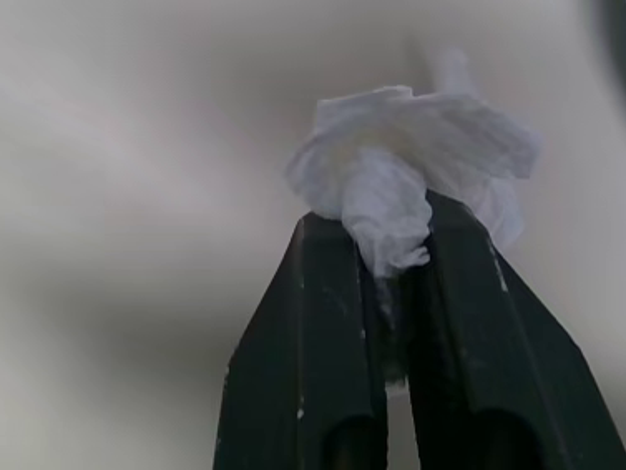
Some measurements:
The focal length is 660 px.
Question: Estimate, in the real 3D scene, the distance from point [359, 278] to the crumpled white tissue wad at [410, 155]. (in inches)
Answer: ~1.0 inches

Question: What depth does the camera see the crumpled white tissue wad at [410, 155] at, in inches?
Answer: ~3.5 inches

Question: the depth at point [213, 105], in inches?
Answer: ~5.0 inches

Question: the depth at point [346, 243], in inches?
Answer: ~2.9 inches

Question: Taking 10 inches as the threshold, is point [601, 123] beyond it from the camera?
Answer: no

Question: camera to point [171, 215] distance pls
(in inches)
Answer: ~4.8 inches

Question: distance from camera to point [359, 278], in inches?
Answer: ~2.8 inches

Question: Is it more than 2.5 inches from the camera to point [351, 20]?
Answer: yes

